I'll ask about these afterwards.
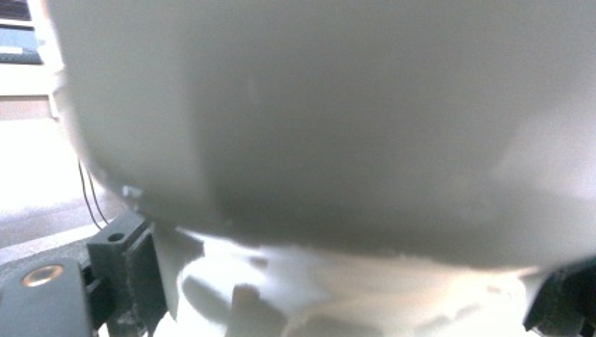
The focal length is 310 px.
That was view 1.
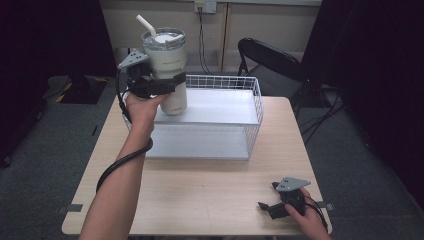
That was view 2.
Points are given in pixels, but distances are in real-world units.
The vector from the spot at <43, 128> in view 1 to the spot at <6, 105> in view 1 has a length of 13 centimeters.
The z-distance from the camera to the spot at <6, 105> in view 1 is 114 centimeters.
